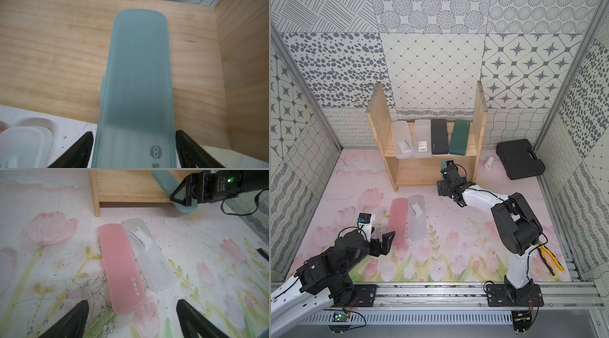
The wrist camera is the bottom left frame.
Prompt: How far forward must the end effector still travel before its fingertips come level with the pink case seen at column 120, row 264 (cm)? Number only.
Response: 12.4

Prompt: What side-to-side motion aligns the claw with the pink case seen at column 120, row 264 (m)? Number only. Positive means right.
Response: -0.028

